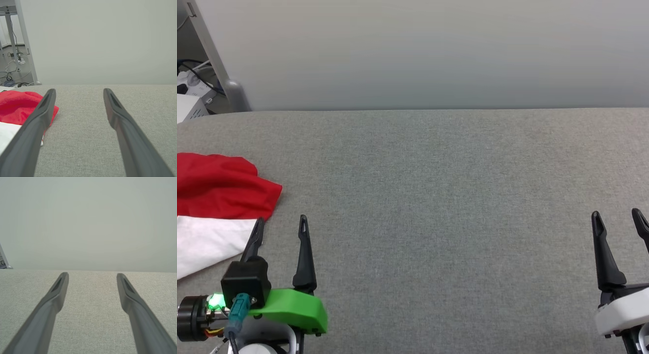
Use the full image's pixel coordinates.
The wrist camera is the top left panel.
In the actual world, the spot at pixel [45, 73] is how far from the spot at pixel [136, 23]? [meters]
Around 0.558 m, point to point.

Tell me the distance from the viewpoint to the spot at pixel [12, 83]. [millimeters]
Close to 1229 mm.

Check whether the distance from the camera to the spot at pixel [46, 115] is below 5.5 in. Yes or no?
yes

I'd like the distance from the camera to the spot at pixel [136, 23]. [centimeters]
Its depth is about 57.8 cm.

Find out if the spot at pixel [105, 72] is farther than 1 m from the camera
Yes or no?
no

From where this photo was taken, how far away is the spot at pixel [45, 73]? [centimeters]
About 72.6 cm.

